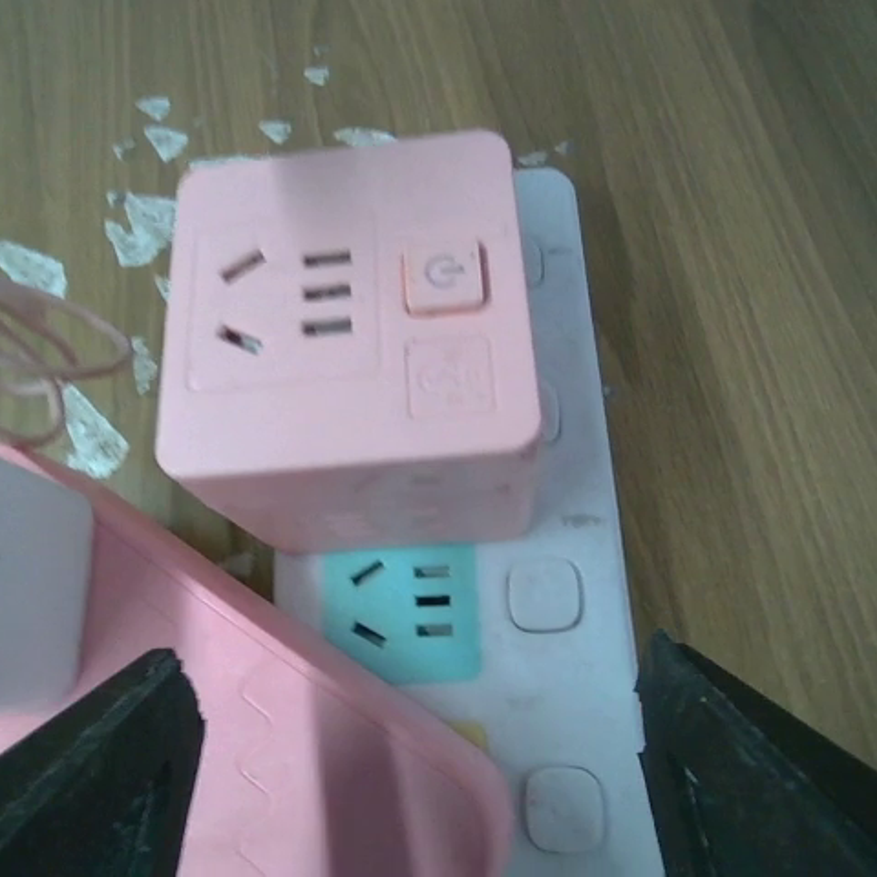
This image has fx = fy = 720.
<question>Which horizontal side of the robot's hand does the long white rectangular power strip occupy in the photo?</question>
<answer>right</answer>
<question>Is the plug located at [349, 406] more than 0.7 in off-axis relative to the gripper?</question>
<answer>yes</answer>
<question>Given the long white rectangular power strip, is the plug down or up from it in the picture?</question>
<answer>up</answer>
